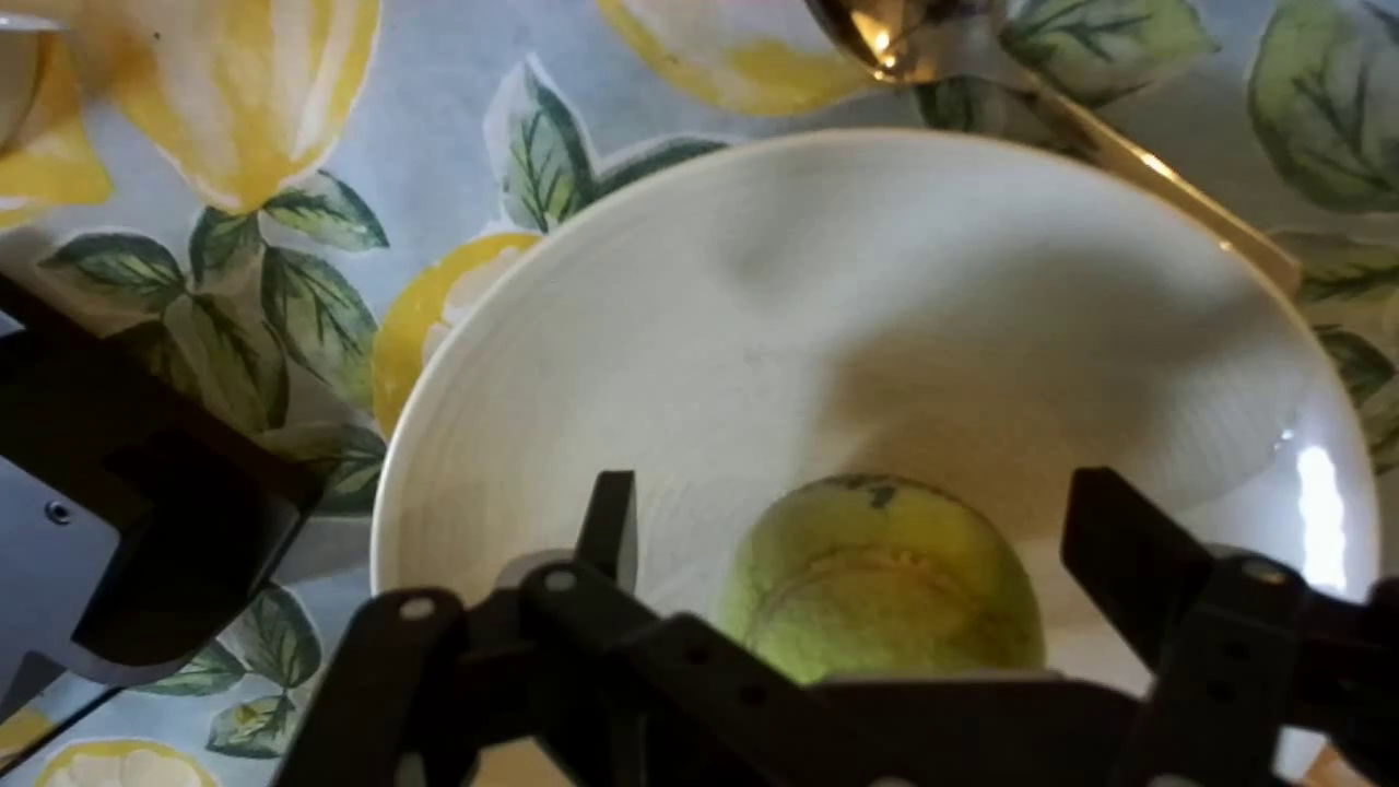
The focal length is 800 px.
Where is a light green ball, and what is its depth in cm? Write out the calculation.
Pixel: (877, 586)
Edge pixels: (726, 585), (1022, 567)
Size in the image = √((1022 - 726)² + (585 - 567)²) = 297 px
True size ≈ 5.5 cm
Depth = focal length · true size / size in the image = 800 · 5.5 / 297 = 14.8 cm
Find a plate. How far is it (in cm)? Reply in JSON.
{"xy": [910, 304], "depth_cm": 16.6}
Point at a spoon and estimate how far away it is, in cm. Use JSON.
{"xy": [920, 42], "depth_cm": 14.3}
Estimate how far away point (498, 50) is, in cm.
16.3
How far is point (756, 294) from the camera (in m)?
0.166
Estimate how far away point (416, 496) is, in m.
0.173
